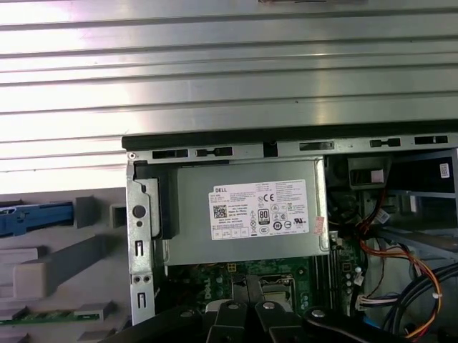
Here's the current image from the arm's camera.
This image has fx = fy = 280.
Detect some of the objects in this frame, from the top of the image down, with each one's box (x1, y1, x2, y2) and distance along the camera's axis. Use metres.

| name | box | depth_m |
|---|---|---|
| green motherboard | [168, 242, 361, 315] | 0.358 |
| black cable | [382, 263, 458, 334] | 0.298 |

